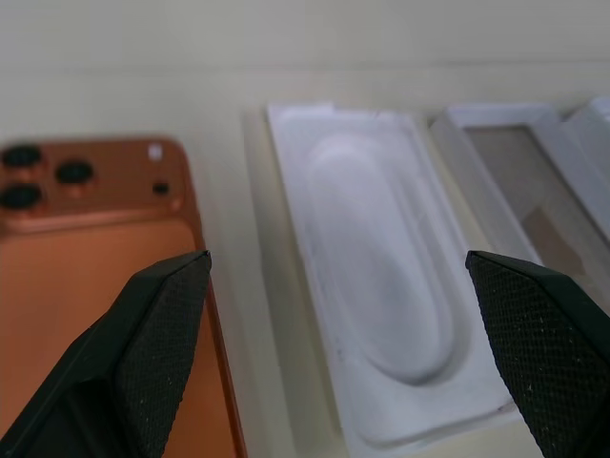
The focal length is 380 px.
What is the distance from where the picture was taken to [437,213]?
8.79 inches

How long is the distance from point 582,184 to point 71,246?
327 mm

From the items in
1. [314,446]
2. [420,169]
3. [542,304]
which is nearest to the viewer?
[542,304]

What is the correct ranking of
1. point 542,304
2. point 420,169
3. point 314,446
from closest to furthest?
point 542,304 → point 314,446 → point 420,169

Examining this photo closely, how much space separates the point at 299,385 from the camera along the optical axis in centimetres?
15.5

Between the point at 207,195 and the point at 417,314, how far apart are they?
0.396 ft

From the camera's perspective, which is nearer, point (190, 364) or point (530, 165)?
point (190, 364)

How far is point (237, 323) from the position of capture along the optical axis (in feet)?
0.529

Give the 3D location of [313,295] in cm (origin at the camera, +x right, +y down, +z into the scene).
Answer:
(0.4, 3.0, 17.7)

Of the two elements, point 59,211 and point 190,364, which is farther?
point 59,211

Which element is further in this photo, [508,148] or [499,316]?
[508,148]

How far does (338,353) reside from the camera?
16.6 cm

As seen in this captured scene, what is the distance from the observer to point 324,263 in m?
0.187

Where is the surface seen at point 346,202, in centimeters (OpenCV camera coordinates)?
(2.3, -1.5, 21.0)

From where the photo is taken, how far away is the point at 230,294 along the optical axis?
16.7cm

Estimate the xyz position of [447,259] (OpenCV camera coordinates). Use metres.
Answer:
(0.079, 0.016, 0.208)

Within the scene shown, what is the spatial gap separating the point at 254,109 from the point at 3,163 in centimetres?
13.0

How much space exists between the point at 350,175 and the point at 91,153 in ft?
0.437

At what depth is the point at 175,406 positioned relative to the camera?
0.255 ft

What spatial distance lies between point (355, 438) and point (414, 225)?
0.115 m

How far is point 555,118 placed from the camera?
0.307 meters

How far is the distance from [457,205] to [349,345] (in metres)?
0.117

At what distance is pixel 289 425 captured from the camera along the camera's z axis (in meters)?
0.146
